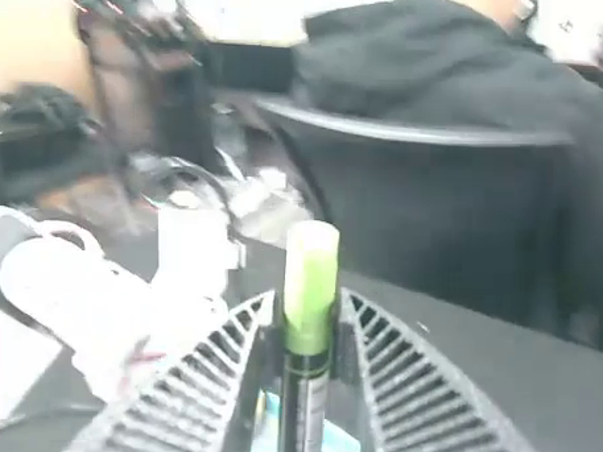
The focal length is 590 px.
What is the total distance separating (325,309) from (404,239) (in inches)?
28.67

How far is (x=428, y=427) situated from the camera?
8.8 centimetres

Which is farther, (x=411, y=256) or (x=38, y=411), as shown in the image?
(x=411, y=256)

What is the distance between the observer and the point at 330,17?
0.905 meters

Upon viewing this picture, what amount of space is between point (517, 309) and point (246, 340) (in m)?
0.814

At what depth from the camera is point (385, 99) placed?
0.813m

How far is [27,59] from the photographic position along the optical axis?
2.185 meters

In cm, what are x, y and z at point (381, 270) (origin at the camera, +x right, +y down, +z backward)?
(12.2, 6.8, -89.9)

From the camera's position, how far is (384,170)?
788 mm

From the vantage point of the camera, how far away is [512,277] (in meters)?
0.820

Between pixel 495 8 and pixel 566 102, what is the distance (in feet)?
0.695

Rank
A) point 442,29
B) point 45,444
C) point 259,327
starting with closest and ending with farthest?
point 259,327 < point 45,444 < point 442,29

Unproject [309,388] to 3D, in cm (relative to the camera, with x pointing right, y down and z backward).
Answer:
(0.2, 3.5, -12.9)

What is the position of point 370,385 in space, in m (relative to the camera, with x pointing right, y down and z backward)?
(0.011, 0.026, -0.097)

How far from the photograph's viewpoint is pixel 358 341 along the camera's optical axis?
0.110m

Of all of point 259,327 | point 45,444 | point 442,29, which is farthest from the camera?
point 442,29

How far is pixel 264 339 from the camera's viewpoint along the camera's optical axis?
120mm

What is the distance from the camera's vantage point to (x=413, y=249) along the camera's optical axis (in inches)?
33.16

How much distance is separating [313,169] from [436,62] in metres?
0.232

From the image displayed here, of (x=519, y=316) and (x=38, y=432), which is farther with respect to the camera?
(x=519, y=316)

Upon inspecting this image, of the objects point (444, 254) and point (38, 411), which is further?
point (444, 254)

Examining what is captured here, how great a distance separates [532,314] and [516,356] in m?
0.327

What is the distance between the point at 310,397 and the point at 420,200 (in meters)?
0.685
